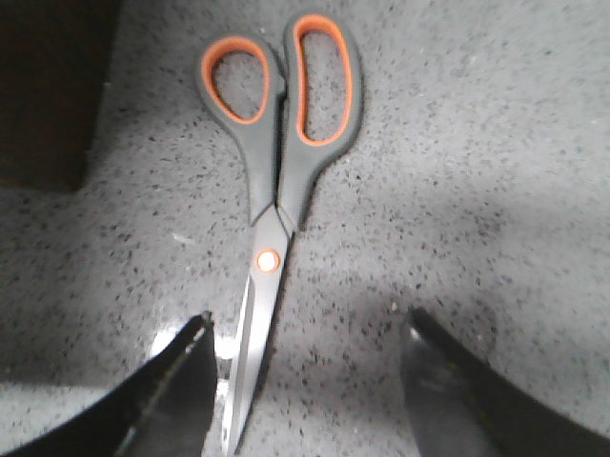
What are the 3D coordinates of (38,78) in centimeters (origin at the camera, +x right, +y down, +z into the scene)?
(-10.0, -5.2, 17.5)

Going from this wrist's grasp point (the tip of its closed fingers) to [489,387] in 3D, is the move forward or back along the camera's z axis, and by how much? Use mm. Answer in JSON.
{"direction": "back", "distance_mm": 36}

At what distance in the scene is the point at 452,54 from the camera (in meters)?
0.23

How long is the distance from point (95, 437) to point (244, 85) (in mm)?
185

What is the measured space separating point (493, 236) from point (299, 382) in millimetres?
108

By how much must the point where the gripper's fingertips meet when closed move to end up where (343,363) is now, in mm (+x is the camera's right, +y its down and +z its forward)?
(14, 31, 86)

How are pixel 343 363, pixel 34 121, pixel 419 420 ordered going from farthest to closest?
pixel 343 363 → pixel 34 121 → pixel 419 420

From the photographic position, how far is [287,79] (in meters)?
0.22

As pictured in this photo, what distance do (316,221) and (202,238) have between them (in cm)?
5.3

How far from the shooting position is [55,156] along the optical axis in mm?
193

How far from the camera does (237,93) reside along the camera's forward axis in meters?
0.22

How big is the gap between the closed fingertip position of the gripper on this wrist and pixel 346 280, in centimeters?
9.3

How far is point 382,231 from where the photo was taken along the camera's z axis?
213 millimetres

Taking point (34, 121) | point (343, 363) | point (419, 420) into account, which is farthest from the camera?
point (343, 363)

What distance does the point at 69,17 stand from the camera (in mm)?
191

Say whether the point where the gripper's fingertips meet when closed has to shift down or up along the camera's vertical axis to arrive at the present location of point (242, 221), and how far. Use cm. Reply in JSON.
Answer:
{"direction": "up", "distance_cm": 3.1}

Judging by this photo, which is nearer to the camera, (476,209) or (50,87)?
(50,87)

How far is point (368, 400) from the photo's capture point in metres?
0.20

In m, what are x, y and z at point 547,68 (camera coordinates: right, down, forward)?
(0.115, -0.072, 0.226)

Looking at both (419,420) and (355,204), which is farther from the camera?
(355,204)

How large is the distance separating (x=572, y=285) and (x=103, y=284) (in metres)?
0.21

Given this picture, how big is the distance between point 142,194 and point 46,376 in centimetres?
8.9

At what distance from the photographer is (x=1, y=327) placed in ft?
0.68

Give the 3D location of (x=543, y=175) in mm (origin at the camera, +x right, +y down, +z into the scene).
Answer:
(108, -20, 216)

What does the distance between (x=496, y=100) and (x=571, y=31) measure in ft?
0.17

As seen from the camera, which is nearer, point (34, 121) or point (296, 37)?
point (34, 121)

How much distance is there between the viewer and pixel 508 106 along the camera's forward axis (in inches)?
8.77
